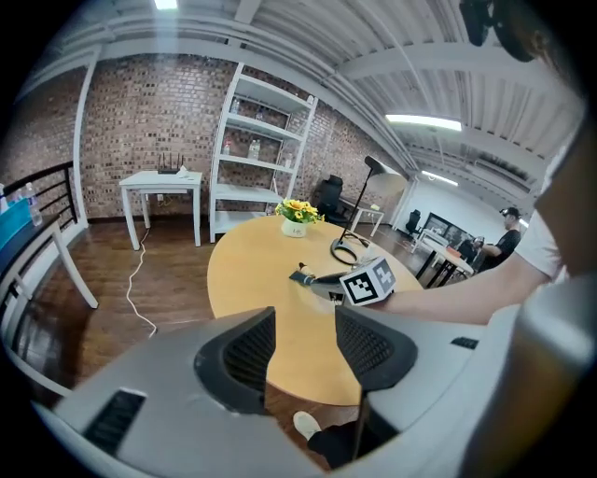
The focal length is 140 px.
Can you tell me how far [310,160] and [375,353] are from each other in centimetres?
279.8

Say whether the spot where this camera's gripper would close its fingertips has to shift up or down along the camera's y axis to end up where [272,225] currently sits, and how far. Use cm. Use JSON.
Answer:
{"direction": "up", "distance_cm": 10.1}

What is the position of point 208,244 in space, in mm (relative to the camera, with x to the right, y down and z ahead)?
(-1140, 123, 1543)

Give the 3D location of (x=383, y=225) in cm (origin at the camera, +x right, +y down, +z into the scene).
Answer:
(342.8, -36.2, 537.1)

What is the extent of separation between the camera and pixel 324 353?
0.829 feet

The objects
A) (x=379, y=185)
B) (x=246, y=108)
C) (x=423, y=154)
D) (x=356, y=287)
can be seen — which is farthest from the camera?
(x=423, y=154)

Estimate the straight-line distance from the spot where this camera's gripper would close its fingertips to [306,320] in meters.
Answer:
0.267

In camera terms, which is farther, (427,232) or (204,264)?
(427,232)

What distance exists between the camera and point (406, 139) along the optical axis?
3094 mm

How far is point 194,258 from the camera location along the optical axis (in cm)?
127.4

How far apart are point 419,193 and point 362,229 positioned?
130.25 inches

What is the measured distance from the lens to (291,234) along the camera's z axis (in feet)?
2.243

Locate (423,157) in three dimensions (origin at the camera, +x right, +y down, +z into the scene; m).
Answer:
(3.715, -2.335, 3.138)

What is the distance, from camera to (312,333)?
0.955ft

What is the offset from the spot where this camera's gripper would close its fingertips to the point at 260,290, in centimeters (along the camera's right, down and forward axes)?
(-12.1, 10.4, 25.6)

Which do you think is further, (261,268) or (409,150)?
(409,150)

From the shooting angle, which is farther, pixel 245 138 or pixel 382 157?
pixel 382 157

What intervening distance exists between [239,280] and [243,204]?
2127mm

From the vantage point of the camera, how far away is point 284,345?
0.823 feet

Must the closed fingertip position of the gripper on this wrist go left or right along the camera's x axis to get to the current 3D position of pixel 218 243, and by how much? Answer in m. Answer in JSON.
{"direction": "left", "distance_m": 0.321}

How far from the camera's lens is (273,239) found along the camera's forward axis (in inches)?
24.79

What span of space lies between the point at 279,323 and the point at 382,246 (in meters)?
3.673

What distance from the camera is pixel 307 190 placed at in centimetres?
276.3

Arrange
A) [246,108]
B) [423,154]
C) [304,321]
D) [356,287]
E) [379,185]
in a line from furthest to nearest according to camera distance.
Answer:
[423,154] → [246,108] → [379,185] → [304,321] → [356,287]

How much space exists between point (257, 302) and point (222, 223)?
1742 millimetres

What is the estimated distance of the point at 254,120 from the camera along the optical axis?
46.26 inches

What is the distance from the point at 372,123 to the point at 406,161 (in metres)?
2.598
